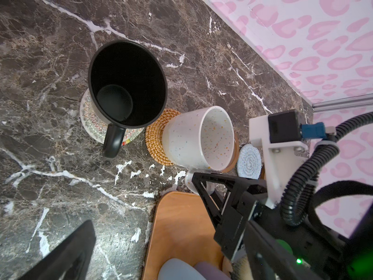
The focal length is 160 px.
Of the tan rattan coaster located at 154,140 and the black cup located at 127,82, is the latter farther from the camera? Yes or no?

no

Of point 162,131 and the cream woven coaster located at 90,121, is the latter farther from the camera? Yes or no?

no

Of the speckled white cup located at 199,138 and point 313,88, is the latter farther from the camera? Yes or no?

yes

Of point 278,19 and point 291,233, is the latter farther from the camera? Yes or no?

no

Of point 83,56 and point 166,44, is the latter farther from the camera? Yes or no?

yes

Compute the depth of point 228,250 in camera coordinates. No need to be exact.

about 152 mm

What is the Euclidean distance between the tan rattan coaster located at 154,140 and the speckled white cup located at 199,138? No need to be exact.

about 110 mm

